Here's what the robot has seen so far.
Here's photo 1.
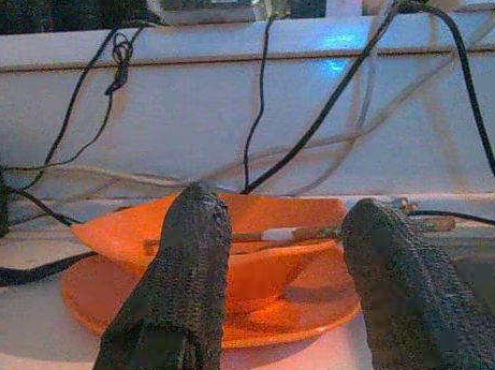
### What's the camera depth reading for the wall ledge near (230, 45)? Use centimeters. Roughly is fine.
49

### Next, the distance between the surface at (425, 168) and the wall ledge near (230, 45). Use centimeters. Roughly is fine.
27

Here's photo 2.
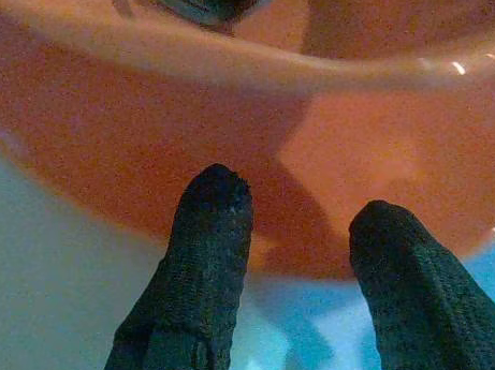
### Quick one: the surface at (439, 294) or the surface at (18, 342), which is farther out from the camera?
surface at (18, 342)

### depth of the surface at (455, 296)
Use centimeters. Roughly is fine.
7

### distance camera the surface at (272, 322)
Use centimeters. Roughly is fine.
11

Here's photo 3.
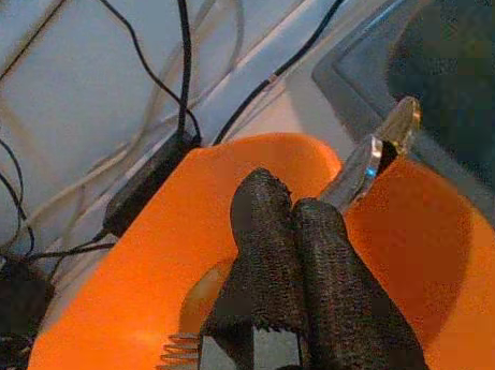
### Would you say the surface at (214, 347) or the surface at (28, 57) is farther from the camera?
surface at (28, 57)

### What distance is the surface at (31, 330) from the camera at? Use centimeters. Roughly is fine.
49

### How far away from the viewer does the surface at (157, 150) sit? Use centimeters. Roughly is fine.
49

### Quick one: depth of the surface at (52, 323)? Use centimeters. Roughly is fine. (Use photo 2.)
11

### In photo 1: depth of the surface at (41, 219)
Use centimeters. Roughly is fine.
54

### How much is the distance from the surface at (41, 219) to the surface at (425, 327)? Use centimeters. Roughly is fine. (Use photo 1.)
55

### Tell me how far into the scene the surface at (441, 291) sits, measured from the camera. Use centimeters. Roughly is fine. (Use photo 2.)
7

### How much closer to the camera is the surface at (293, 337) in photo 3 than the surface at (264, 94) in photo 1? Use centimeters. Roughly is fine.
43

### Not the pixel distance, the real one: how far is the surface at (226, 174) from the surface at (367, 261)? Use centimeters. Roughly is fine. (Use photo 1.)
43

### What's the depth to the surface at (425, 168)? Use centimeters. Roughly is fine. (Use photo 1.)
50

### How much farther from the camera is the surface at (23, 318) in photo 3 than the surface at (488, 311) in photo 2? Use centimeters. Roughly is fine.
44

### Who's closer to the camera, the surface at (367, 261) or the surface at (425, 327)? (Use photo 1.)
surface at (425, 327)

